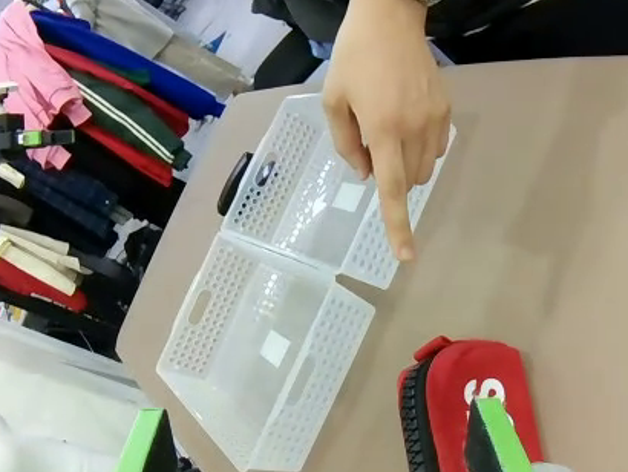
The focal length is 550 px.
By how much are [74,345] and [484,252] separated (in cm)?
236.6

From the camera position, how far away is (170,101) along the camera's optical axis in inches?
82.22

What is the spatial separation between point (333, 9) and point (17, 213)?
140.3 cm

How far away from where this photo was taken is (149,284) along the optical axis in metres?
1.08

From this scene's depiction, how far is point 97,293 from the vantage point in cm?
232.6

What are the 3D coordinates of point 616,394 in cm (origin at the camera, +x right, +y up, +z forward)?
(21.4, -11.0, 34.1)

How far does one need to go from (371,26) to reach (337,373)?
0.34 meters

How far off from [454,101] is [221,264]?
375 millimetres

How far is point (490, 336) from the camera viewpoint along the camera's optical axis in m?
0.45

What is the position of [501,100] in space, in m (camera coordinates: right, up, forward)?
(0.197, 0.143, 0.551)

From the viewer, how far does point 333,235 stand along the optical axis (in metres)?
0.68

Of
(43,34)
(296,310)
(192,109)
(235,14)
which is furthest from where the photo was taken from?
(235,14)

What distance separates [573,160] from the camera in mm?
453

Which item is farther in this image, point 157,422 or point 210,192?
point 210,192

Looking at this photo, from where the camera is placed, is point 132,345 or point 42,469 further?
point 132,345

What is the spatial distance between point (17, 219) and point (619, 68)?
199.4 centimetres

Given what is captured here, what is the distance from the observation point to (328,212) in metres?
0.70

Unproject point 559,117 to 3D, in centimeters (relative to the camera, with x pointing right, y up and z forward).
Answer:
(23.1, 11.3, 48.3)

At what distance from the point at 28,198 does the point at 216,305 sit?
150.0 cm

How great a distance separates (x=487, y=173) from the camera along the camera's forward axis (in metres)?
0.53

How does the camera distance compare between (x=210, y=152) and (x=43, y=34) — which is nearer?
(x=210, y=152)

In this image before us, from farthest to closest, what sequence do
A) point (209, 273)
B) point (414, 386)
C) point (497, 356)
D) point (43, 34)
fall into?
point (43, 34)
point (209, 273)
point (497, 356)
point (414, 386)

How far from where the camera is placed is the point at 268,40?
392.5 centimetres
